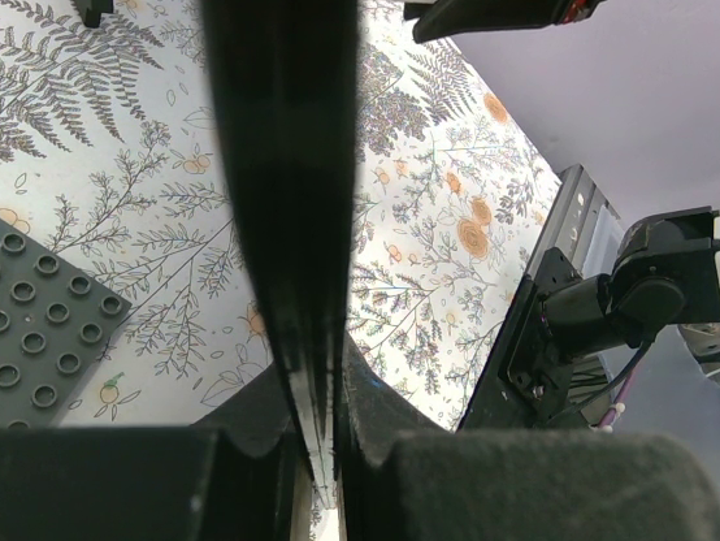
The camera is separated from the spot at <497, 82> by 657 mm.
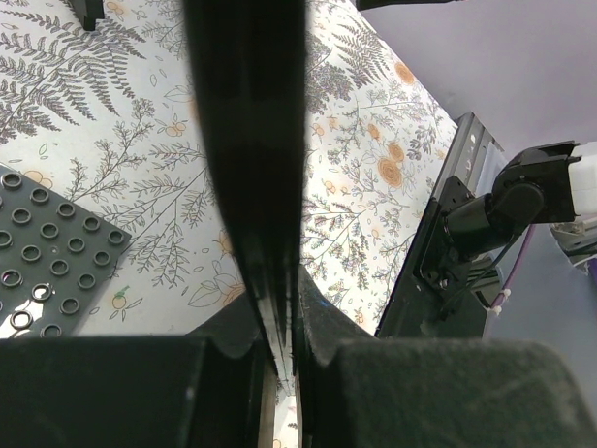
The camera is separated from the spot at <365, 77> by 510 mm.
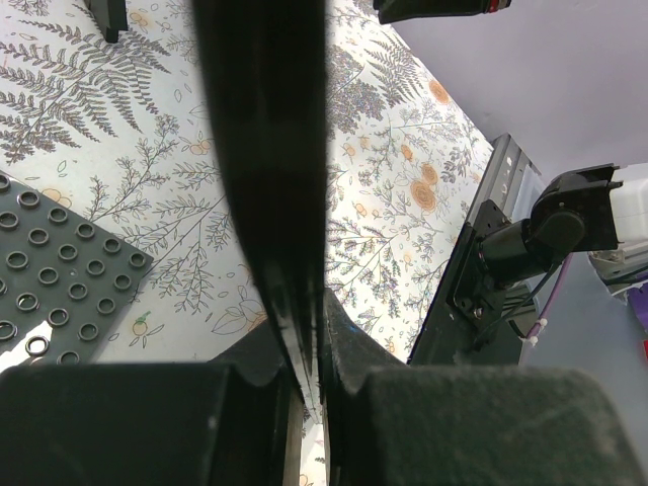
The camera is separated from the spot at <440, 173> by 493 mm.
